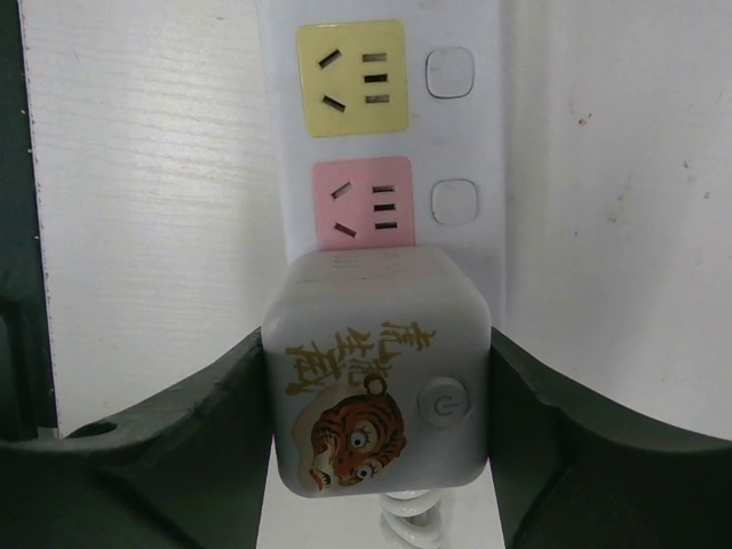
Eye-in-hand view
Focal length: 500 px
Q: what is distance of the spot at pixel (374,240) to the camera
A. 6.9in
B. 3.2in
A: A
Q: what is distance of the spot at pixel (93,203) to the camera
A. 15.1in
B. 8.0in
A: B
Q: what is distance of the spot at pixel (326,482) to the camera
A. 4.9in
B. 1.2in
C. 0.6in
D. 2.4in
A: A
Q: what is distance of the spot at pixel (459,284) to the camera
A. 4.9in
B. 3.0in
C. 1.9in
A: A
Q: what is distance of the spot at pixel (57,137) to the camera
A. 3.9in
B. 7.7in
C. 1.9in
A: B
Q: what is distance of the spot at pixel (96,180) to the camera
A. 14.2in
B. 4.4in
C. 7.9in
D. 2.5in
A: C
